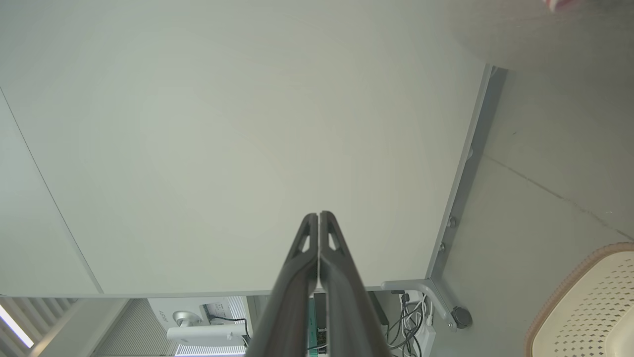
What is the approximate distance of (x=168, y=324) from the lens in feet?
3.959

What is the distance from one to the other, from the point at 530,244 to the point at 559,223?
87 millimetres

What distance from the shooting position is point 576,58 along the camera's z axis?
17.10 inches

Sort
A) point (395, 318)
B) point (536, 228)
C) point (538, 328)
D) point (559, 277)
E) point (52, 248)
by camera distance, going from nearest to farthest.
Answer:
point (538, 328)
point (559, 277)
point (536, 228)
point (52, 248)
point (395, 318)

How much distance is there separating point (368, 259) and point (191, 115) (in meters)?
0.686

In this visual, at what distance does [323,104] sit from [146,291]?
0.865 metres

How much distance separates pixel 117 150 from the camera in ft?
2.014

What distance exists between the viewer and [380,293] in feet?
5.642

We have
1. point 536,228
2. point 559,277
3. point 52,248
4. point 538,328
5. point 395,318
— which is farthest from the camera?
point 395,318

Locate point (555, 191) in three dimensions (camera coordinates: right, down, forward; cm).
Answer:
(50.0, -1.5, 48.9)

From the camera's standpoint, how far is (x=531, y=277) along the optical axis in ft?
1.796

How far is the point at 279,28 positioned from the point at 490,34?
43.7cm

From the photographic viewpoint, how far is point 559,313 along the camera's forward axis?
35.4 cm

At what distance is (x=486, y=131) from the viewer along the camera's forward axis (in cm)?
69.0

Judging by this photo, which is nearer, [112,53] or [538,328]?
[538,328]

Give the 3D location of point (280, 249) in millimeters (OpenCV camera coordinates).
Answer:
(-121, 167, 791)

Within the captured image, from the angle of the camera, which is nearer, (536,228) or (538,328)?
(538,328)

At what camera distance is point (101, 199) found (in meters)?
0.668

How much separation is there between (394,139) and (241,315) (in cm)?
114.0

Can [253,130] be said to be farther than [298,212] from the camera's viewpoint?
No

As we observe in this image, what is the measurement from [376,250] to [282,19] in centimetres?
70.2

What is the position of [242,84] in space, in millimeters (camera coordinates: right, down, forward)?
(-178, -272, 569)

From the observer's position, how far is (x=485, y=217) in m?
0.696
